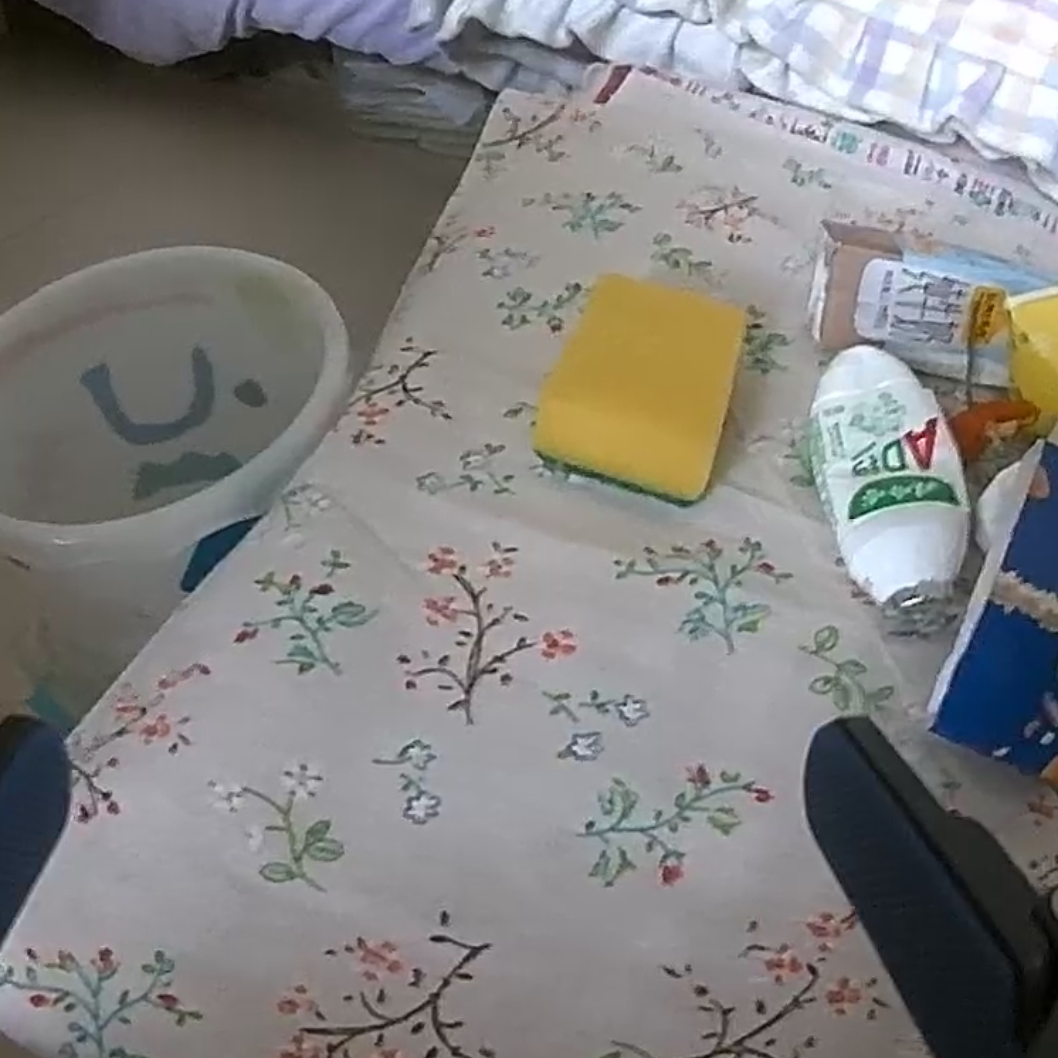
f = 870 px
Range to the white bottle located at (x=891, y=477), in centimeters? 26.3 centimeters
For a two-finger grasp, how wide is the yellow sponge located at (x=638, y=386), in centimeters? 5.8 centimeters
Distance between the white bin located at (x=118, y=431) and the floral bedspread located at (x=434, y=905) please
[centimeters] 33.8 centimeters
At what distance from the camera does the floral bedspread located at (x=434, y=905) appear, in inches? 7.8 inches
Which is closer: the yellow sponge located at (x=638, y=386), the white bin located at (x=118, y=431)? the yellow sponge
